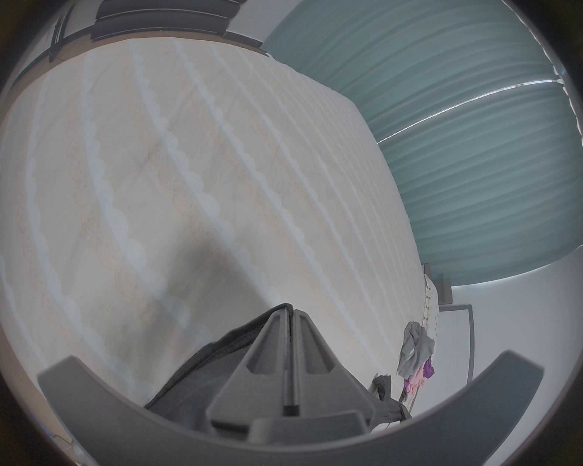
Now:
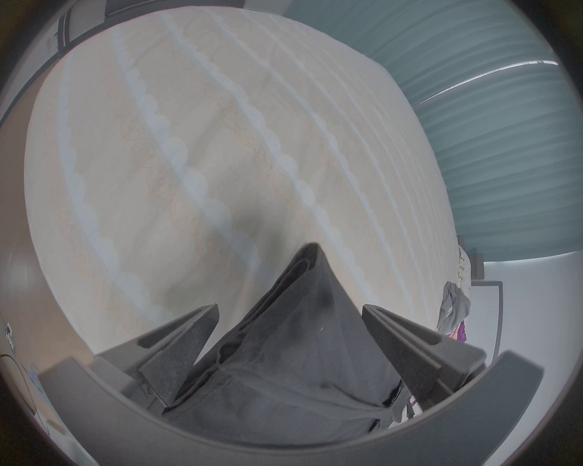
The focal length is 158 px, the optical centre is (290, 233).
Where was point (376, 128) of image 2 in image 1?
[314, 185]
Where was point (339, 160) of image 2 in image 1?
[235, 255]
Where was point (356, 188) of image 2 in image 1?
[259, 286]
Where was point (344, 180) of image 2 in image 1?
[239, 282]
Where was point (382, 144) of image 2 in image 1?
[319, 206]
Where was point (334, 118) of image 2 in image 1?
[241, 191]
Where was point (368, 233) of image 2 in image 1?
hidden
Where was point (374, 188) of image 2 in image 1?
[292, 275]
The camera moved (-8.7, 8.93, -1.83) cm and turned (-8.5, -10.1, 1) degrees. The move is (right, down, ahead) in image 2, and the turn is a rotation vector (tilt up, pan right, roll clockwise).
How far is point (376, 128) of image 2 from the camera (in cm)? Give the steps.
In image 1: (314, 185)
Lens distortion: too large to triangulate
Depth by eye: about 25.4 cm
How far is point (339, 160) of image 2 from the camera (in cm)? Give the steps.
In image 1: (235, 255)
Lens distortion: too large to triangulate
Depth by eye: about 17.8 cm
